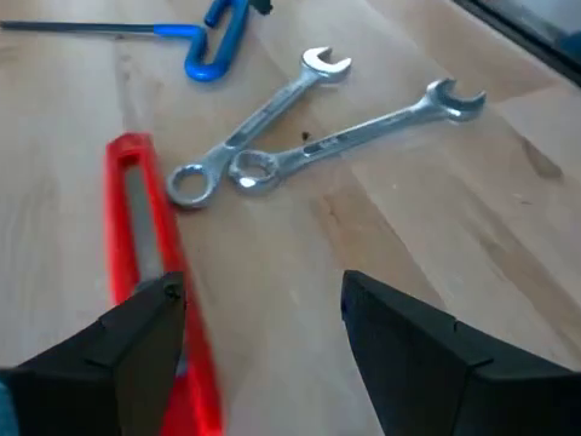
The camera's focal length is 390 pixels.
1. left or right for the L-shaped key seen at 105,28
Left
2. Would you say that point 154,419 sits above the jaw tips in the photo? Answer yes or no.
No
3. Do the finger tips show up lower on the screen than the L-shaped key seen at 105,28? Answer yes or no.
Yes
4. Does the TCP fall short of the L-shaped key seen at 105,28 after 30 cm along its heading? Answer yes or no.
No
